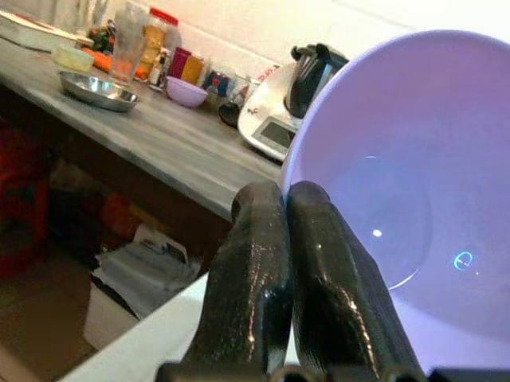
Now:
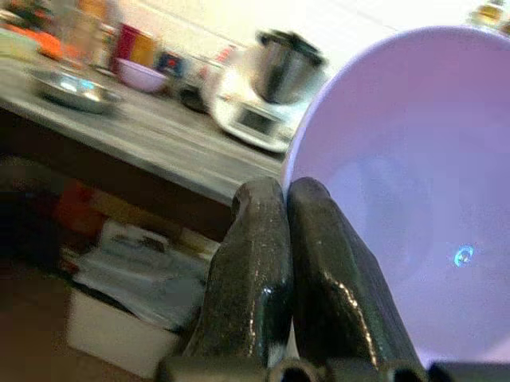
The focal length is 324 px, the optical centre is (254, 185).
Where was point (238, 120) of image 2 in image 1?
[262, 132]
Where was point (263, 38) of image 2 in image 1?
[296, 52]
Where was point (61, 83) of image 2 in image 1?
[88, 84]
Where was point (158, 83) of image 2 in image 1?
[198, 98]
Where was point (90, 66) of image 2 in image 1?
[145, 83]
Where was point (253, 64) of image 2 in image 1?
[286, 78]
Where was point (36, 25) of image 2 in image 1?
[109, 50]
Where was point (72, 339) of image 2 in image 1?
[85, 330]
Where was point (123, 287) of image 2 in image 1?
[133, 288]
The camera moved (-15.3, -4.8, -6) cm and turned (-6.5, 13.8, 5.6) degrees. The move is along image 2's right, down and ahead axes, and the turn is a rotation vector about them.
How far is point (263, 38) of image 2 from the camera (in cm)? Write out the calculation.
Match in image 1: (296, 52)
Lens distortion: small
With the camera's turn undone = (296, 52) rotated by (6.5, -13.8, -5.6) degrees = (202, 6)
Shift in x = 202 - 263 = -61 px
Pixels from centre = 202 - 254 = -52 px
Depth = (focal length * move right - pixels from centre * move ahead) / shift = (324 * (-15.3) - (-52) * (-6)) / (-61) = (-4957.2 - 312) / (-61) = -5269.2 / (-61) = 86.4 cm
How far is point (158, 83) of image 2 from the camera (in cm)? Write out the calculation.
Match in image 1: (198, 98)
Lens distortion: small
With the camera's turn undone = (198, 98) rotated by (6.5, -13.8, -5.6) degrees = (97, 59)
Shift in x = 97 - 158 = -61 px
Pixels from centre = 97 - 254 = -157 px
Depth = (focal length * move right - pixels from centre * move ahead) / shift = (324 * (-15.3) - (-157) * (-6)) / (-61) = (-4957.2 - 942) / (-61) = -5899.2 / (-61) = 96.7 cm
